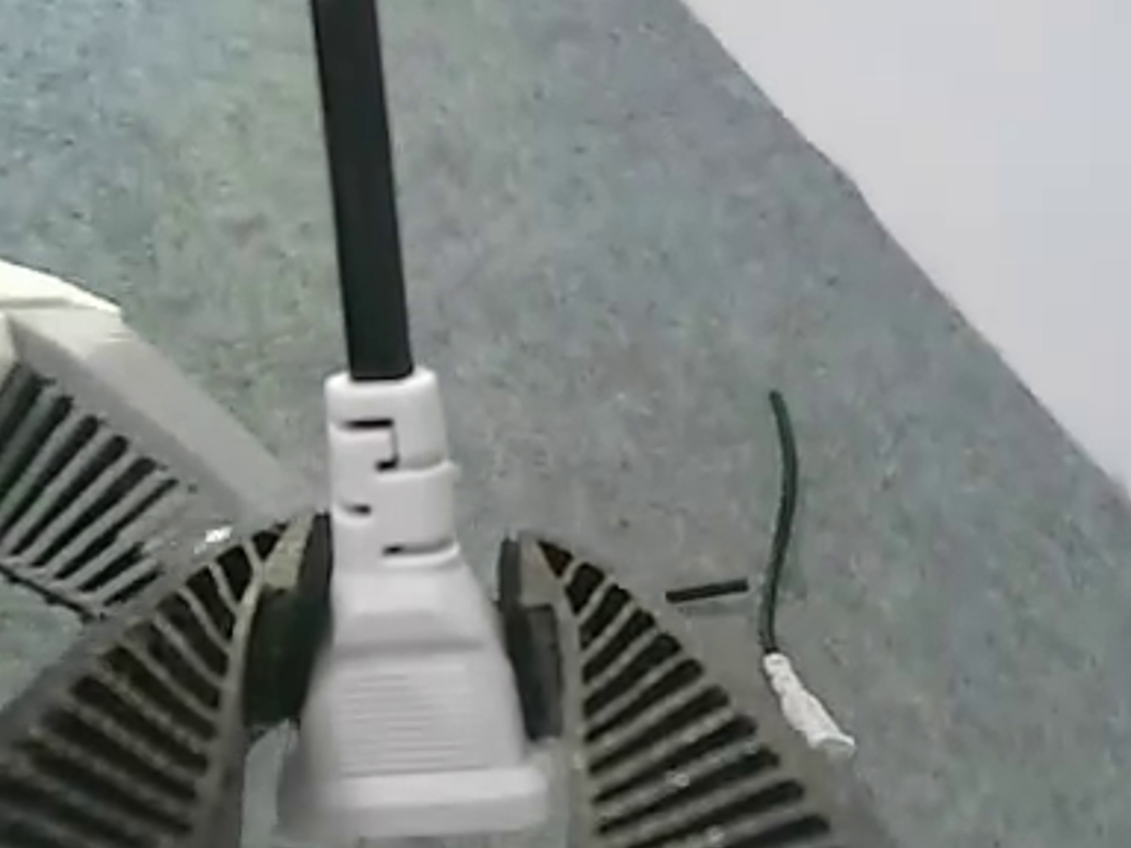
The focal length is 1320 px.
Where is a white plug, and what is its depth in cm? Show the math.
Pixel: (407, 749)
Opposite edges: (392, 382), (415, 835)
Size in pixels = sqrt((415 - 392)**2 + (835 - 382)**2) = 454 px
True size ~ 4.0 cm
Depth = focal length * true size / size in pixels = 1320 * 4.0 / 454 = 11.6 cm
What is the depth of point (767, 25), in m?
0.668
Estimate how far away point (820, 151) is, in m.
0.656
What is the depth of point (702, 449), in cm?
50.7
